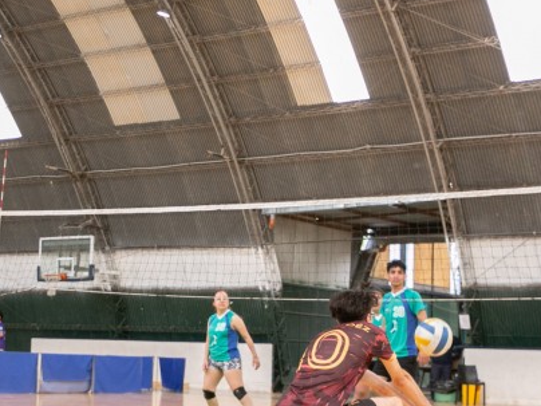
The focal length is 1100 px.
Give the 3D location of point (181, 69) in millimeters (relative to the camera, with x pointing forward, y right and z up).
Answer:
(30035, -2434, 3654)

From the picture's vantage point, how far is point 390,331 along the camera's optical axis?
11.7 m

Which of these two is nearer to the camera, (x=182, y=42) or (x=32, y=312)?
(x=182, y=42)

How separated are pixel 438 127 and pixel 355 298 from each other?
22454 millimetres

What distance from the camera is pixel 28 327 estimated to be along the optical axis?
36.5 metres

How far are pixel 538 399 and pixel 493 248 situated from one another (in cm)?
435

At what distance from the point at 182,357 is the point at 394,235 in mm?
7670

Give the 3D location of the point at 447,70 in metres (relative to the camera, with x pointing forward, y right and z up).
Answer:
(27.49, 4.32, 3.24)

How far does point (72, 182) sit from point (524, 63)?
14.0 m

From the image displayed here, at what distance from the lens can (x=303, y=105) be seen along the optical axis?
96.3 feet

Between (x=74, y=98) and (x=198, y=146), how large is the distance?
13.5ft

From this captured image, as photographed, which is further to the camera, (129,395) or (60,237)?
(60,237)

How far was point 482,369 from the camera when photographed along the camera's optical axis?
1086 inches

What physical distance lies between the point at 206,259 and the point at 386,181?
632 cm

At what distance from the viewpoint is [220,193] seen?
31.7m

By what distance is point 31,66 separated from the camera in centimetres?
3167

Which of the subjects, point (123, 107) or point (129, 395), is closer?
point (129, 395)

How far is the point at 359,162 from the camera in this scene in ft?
97.5

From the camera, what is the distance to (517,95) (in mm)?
27205

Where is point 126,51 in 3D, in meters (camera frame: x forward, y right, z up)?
(30.29, -3.98, 4.18)

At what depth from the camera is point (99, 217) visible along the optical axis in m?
34.0
